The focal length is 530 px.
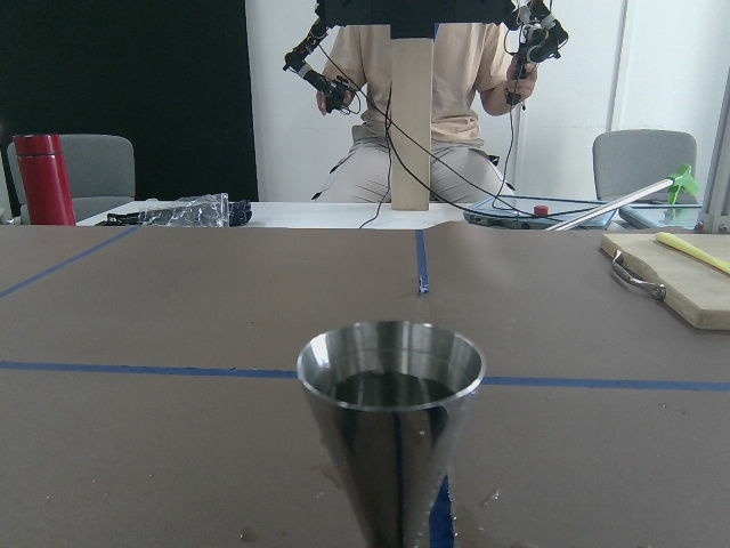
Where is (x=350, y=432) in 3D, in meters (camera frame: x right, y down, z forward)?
(-0.003, 0.035, 0.121)

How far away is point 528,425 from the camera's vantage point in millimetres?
302

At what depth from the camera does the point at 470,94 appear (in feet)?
5.591

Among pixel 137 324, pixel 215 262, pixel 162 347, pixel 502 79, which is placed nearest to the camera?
pixel 162 347

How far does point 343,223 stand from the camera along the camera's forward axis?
1209mm

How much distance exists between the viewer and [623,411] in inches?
12.39

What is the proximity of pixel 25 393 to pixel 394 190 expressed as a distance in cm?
105.7

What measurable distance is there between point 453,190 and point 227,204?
758mm

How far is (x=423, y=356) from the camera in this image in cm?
15.1

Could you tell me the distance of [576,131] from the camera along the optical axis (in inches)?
98.64

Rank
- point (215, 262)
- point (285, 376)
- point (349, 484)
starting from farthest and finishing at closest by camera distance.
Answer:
1. point (215, 262)
2. point (285, 376)
3. point (349, 484)

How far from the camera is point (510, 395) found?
33.2 centimetres

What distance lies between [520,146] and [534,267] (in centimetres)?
214.1

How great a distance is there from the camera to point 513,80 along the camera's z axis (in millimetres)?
1362

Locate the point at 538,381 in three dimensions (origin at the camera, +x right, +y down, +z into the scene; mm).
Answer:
(113, 68, 347)

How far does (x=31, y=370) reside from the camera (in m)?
0.371

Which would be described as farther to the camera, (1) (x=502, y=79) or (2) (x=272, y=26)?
(2) (x=272, y=26)

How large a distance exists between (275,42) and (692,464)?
249.0 centimetres

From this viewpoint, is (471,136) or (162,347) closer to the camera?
(162,347)

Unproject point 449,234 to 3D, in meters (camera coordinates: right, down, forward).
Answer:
(0.111, -0.056, 0.695)

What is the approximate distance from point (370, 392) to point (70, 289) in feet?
1.554

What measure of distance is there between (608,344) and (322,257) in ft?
1.072
